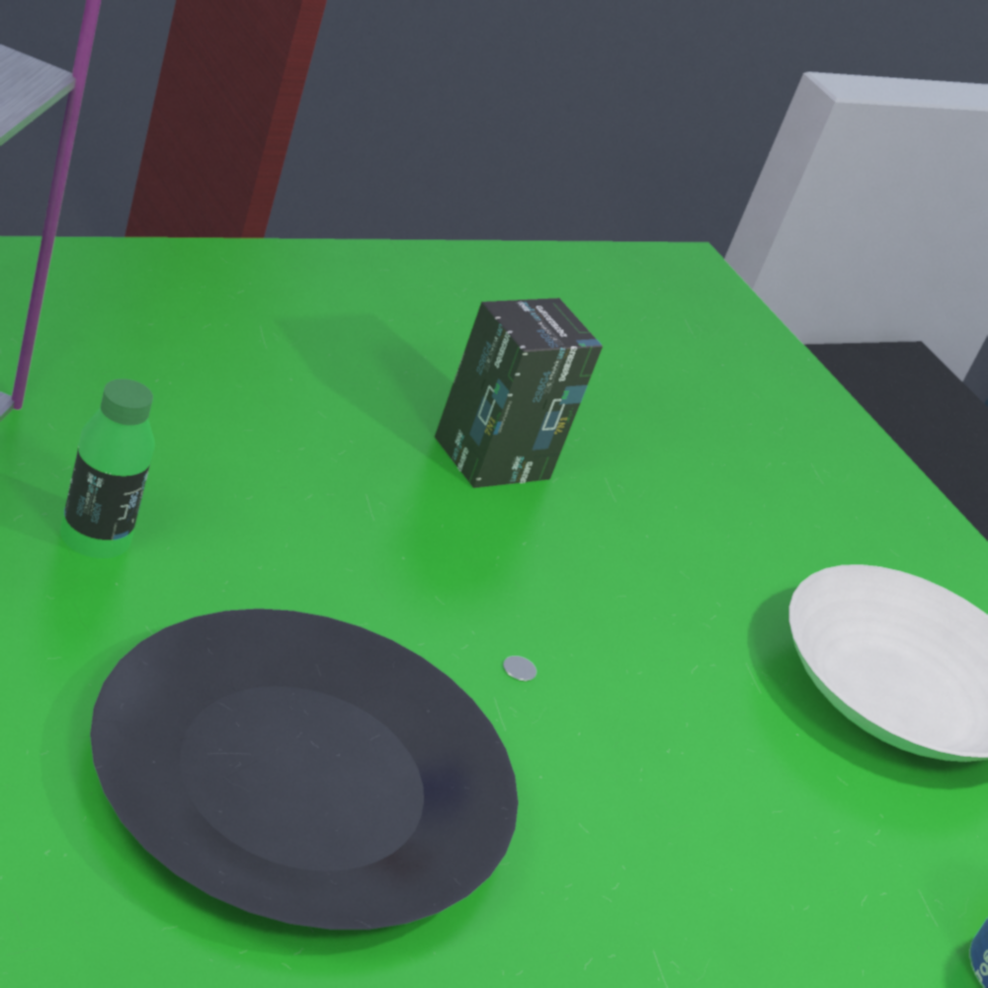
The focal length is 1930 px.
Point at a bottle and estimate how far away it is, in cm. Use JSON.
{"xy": [110, 472], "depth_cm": 118.3}
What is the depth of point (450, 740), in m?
1.169
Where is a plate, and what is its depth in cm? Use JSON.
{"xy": [304, 769], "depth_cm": 112.5}
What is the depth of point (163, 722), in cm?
111.4
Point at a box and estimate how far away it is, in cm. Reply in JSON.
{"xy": [517, 391], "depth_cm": 136.0}
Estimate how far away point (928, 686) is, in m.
1.374
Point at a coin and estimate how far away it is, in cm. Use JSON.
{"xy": [520, 668], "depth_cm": 125.8}
